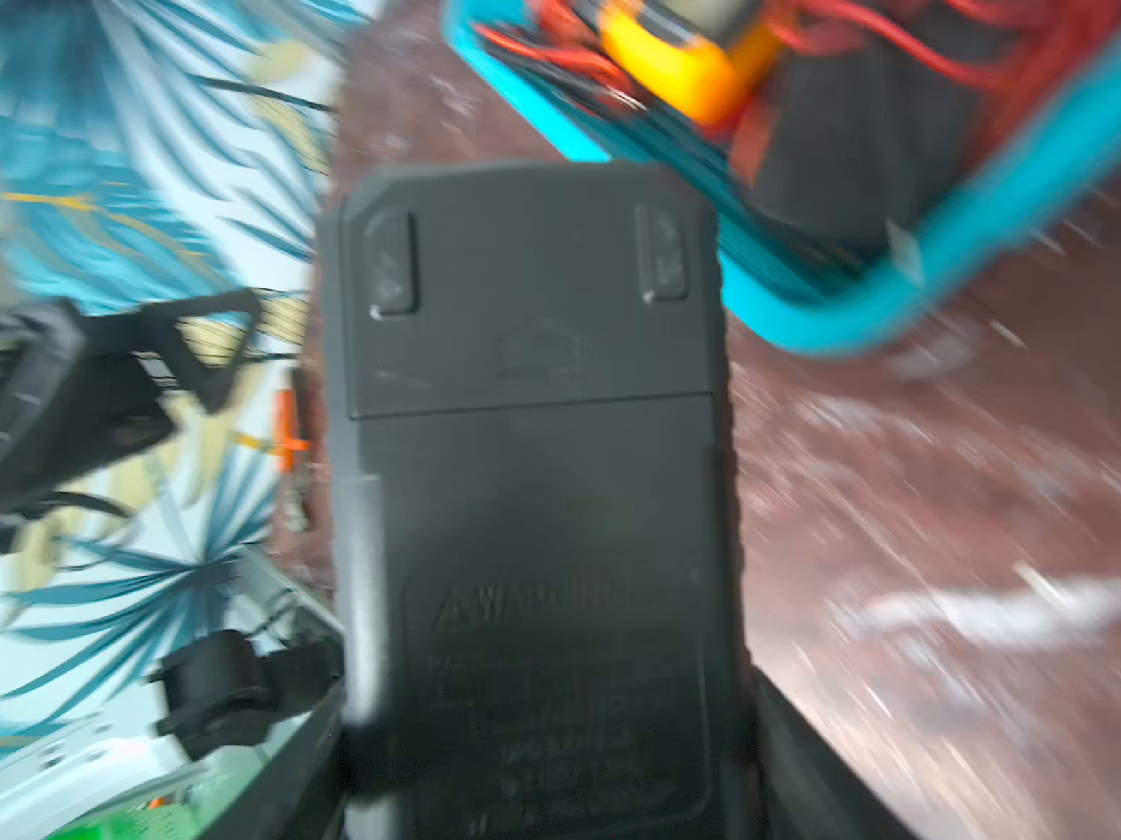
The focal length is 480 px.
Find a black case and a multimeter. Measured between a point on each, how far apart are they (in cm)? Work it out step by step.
Black case: pixel (530, 412), depth ≈ 7.1 cm
Multimeter: pixel (700, 51), depth ≈ 20.2 cm
Gap across the image ≈ 15.9 cm
Depth gap = 20.2 - 7.1 = 13.1 cm
Total distance = sqrt(gap across the image^2 + depth gap^2) = sqrt(15.9^2 + 13.1^2) = 20.6 cm
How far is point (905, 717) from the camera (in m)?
0.22
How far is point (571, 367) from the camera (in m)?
0.07
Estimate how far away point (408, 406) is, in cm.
7.0
